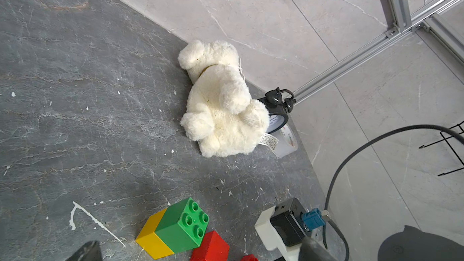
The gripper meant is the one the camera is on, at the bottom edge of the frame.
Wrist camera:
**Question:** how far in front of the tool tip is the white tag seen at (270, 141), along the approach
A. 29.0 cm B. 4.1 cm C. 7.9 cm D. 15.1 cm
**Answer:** A

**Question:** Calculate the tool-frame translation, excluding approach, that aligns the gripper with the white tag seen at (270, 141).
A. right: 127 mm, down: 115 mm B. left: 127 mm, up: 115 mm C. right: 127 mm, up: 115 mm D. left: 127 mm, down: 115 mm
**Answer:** A

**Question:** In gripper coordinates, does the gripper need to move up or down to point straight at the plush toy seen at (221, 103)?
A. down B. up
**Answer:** A

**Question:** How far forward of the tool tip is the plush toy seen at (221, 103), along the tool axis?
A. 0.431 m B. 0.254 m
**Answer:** B

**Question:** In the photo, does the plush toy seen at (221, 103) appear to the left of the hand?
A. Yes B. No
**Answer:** B

